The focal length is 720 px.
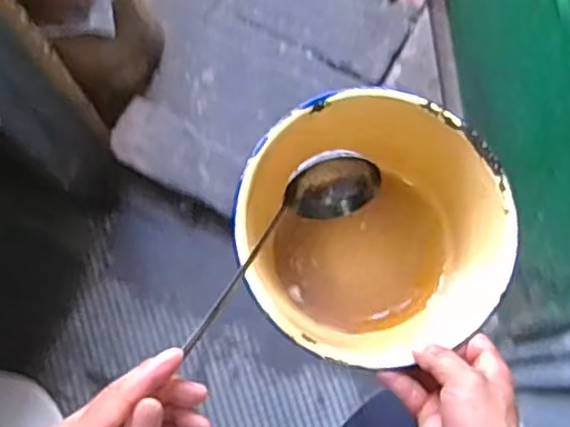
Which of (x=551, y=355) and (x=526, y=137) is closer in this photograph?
(x=551, y=355)

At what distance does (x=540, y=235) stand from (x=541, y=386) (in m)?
0.25

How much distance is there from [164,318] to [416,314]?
967 mm

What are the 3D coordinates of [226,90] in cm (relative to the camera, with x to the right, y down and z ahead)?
(-13.7, -29.0, 170.3)

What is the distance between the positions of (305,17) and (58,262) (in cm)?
83.1

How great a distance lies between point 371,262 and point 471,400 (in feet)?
0.64

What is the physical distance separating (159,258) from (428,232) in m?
0.99

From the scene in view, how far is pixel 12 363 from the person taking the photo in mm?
1679

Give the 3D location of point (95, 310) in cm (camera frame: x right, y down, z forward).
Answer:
(-39.0, 20.0, 150.0)

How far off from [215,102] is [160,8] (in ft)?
0.94

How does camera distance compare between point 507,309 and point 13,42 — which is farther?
point 507,309

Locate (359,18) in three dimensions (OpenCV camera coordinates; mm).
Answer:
(179, -471, 1729)

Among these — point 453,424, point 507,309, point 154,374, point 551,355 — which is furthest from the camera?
point 507,309

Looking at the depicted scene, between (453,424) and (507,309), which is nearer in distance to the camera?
(453,424)

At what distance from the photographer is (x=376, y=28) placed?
1.74 m

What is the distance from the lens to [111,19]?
1397 millimetres

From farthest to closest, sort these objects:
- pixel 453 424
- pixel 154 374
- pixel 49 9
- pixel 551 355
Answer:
1. pixel 49 9
2. pixel 551 355
3. pixel 453 424
4. pixel 154 374

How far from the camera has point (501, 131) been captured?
124.5cm

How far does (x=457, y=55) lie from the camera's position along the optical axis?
1507mm

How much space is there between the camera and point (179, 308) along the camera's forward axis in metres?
1.50

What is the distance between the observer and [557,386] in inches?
36.11

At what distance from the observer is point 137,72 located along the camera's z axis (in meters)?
1.62

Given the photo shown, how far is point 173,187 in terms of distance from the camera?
61.34 inches
